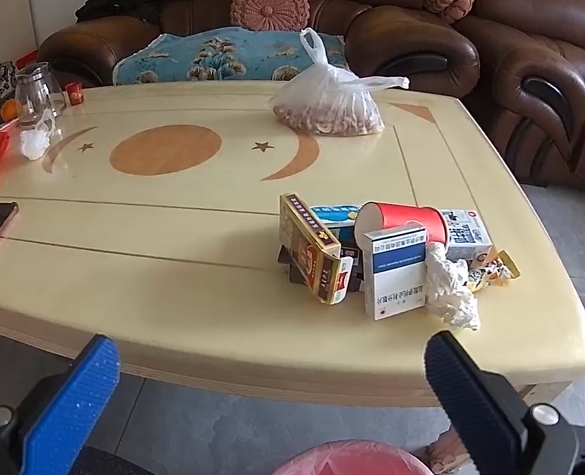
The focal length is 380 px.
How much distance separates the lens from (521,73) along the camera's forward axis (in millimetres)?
1126

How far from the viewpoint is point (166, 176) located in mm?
569

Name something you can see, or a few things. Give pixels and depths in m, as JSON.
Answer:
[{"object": "worktop", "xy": [213, 305], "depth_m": 0.381}]

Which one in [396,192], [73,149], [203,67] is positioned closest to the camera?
[396,192]

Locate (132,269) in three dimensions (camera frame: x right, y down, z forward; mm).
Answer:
(-189, 38, 417)

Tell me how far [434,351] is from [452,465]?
26.48 inches

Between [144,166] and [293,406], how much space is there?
570 millimetres

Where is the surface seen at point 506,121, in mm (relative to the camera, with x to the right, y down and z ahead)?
(853, -453, 1267)

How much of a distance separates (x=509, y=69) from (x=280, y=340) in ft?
4.428

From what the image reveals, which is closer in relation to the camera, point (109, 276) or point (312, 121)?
point (109, 276)

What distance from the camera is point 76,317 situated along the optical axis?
0.358 m

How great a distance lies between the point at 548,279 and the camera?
16.08 inches

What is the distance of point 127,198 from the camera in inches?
20.60

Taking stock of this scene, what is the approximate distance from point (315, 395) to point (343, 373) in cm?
4.4

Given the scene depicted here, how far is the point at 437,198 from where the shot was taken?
0.534 meters

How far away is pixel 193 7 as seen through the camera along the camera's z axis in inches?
64.00

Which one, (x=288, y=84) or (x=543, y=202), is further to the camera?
(x=543, y=202)

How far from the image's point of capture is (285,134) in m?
0.679
